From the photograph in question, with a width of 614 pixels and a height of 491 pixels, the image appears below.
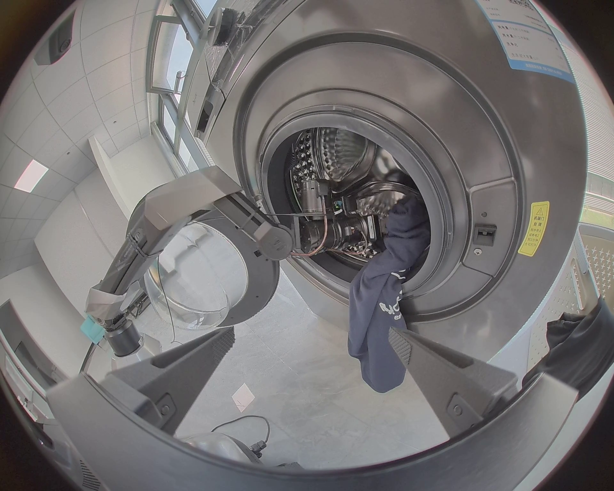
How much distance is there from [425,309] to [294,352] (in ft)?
1.733

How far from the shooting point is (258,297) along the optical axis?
0.453m

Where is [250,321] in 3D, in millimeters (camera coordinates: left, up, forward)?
(299, -405, 813)

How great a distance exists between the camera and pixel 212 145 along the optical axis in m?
0.314

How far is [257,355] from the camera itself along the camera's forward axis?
62.4cm

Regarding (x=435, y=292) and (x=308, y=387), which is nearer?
(x=435, y=292)

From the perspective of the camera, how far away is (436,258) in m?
0.161

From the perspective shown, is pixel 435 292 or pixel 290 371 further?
pixel 290 371

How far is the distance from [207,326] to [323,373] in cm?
39.6

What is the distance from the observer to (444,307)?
0.191 metres

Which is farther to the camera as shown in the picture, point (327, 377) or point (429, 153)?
point (327, 377)

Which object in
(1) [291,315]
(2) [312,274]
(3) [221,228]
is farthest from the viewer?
(1) [291,315]

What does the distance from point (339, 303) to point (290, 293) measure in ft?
1.639

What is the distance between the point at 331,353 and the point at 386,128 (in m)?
0.629

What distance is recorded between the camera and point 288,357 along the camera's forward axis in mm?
569

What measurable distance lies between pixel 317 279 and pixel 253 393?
529 millimetres

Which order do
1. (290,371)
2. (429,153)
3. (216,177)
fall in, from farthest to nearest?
(290,371), (216,177), (429,153)

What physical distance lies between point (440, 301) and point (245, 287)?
0.433m

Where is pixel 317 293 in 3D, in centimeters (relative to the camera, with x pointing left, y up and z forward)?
(-3.0, -13.9, 47.2)

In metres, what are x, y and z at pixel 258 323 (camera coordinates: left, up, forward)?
(0.246, -0.399, 0.778)

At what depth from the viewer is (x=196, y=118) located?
0.853 feet

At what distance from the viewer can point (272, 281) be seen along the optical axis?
437mm

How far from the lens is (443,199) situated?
0.122 metres
